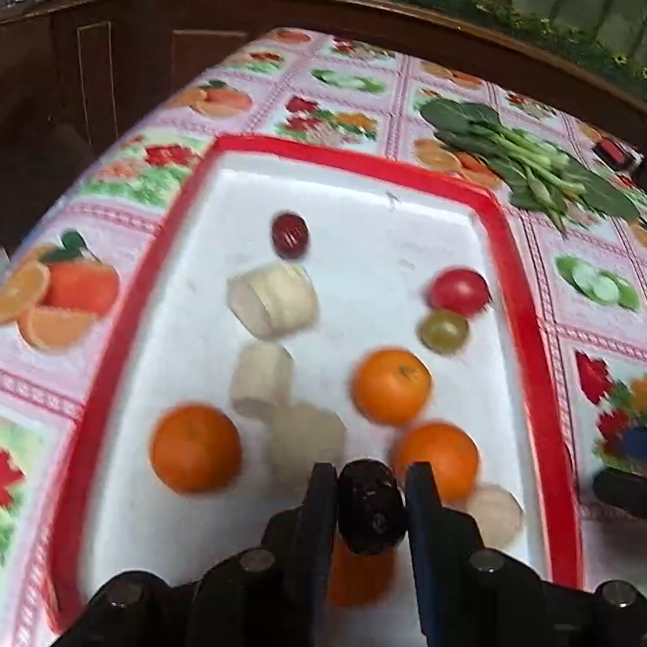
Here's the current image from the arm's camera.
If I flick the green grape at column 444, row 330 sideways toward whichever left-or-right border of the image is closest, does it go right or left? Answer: right
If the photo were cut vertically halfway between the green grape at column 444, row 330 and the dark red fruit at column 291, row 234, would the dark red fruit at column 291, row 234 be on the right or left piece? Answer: left
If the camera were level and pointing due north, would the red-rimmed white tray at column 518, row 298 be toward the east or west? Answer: east
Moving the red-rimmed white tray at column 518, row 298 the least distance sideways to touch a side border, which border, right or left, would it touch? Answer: right
